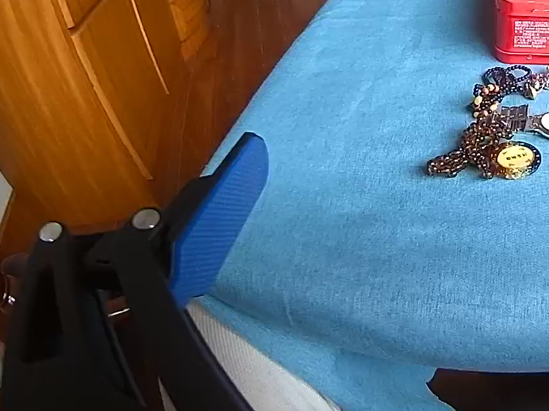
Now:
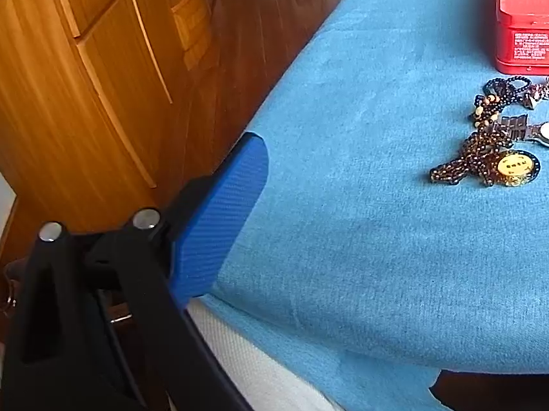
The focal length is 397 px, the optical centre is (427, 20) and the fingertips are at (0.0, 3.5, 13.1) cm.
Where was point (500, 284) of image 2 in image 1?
[500, 281]
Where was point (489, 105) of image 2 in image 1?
[488, 95]
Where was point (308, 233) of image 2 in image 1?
[301, 228]
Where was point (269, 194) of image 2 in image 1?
[265, 189]
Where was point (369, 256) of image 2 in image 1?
[365, 252]
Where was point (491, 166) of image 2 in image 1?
[491, 157]
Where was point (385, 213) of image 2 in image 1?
[381, 207]
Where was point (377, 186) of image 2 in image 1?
[372, 178]
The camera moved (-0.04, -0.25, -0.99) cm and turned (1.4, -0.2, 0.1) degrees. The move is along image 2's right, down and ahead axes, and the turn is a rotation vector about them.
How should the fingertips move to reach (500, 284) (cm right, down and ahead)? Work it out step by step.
In image 1: (500, 281)
Lens distortion: too large to triangulate
Estimated depth ≈ 19.5 cm
Right of the camera ≈ 4.3 cm
Down from the camera ≈ 15.7 cm
From the fingertips = (right, down, depth) - fingertips = (4.3, 15.7, 19.5) - (0.0, 3.5, 13.1) = (4.3, 12.2, 6.4) cm
Between the fingers? no
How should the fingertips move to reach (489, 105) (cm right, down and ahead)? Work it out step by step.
In image 1: (488, 95)
Lens distortion: small
With the camera's turn undone = (488, 95) rotated by (-1.4, 0.2, -0.1) degrees = (490, 105)
Disparity in x = 490 - 489 = 1 px, too small to triangulate
Estimated depth ≈ 34.0 cm
Right of the camera ≈ 5.5 cm
Down from the camera ≈ 7.5 cm
From the fingertips = (right, down, depth) - fingertips = (5.5, 7.5, 34.0) - (0.0, 3.5, 13.1) = (5.5, 4.0, 20.9) cm
Between the fingers? no
